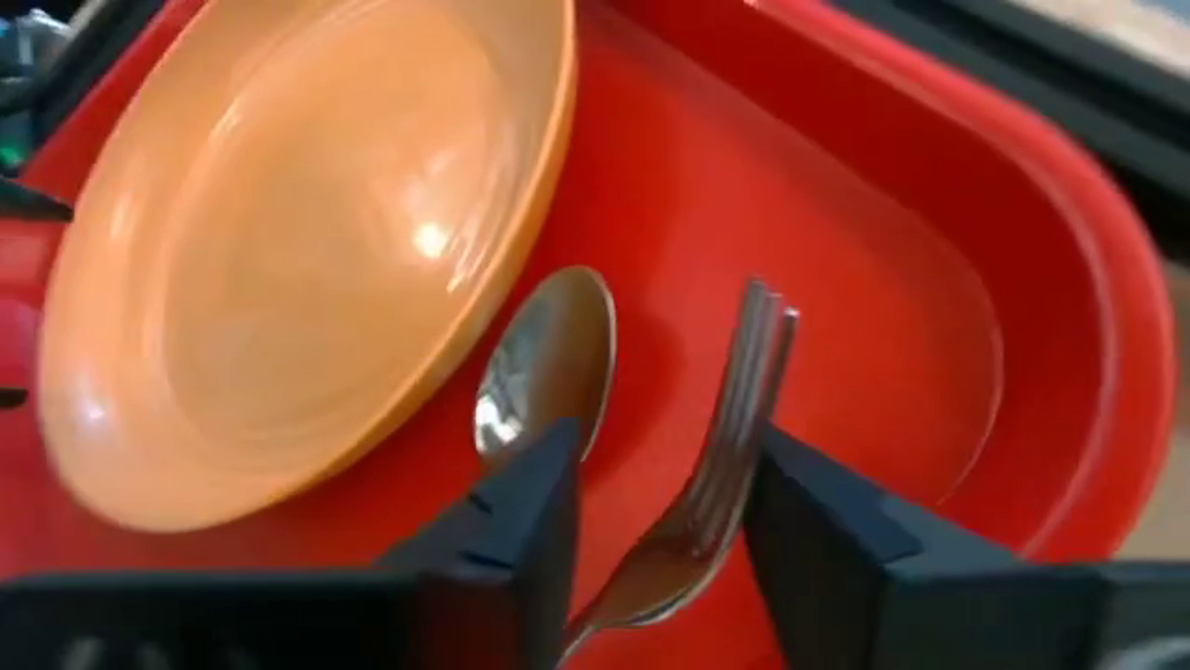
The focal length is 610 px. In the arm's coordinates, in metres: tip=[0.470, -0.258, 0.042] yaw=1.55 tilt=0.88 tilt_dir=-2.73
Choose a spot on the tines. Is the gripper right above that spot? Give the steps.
Tines: pixel (698, 503)
Going straight down, the gripper lands at: (724, 477)
Error right in the image ≈ 0.007 m (as if seen from straight overhead; perspective puts the point's pixel left of the landing spot)
Error up in the image ≈ -0.012 m
Image right, in the arm's axes = (cos(yaw), sin(yaw)) = (cos(1.55), sin(1.55)) = (0.021, 1.000)
Image up, in the arm's axes = (-sin(yaw), cos(yaw)) = (-1.000, 0.021)
Move = error right · image right + error up · image up = 0.007 · (0.021, 1.000) + (-0.012) · (-1.000, 0.021) = (0.012, 0.007) m
Goal = tip + move = (0.470, -0.258) + (0.012, 0.007) = (0.482, -0.251) m
Length of the move = √(0.012² + 0.007²) = 0.014 m
Lined up (within 0.02 m)? 0.014 < 0.02, so yes
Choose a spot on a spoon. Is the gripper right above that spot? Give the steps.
Spoon: pixel (549, 354)
Going straight down, the gripper lands at: (724, 477)
Error right in the image ≈ -0.036 m
Error up in the image ≈ 0.030 m
Image right, in the arm's axes = (cos(yaw), sin(yaw)) = (cos(1.55), sin(1.55)) = (0.021, 1.000)
Image up, in the arm's axes = (-sin(yaw), cos(yaw)) = (-1.000, 0.021)
Move = error right · image right + error up · image up = -0.036 · (0.021, 1.000) + 0.030 · (-1.000, 0.021) = (-0.031, -0.035) m
Goal = tip + move = (0.470, -0.258) + (-0.031, -0.035) = (0.439, -0.293) m
Length of the move = √((-0.031)² + (-0.035)²) = 0.047 m
Lined up (within 0.02 m)? 0.047 ≥ 0.02, so no
